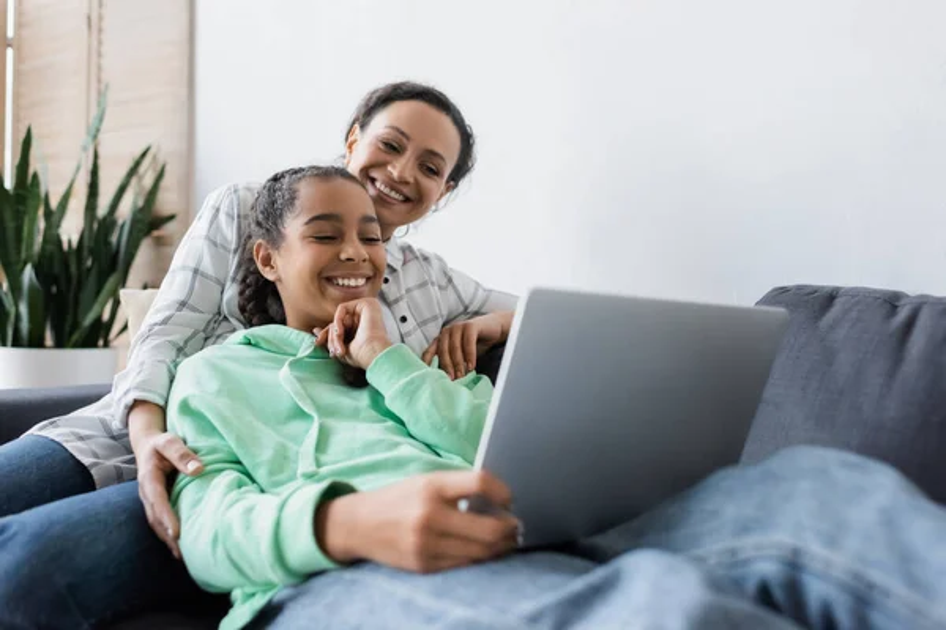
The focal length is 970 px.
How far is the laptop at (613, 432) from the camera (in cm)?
87.9
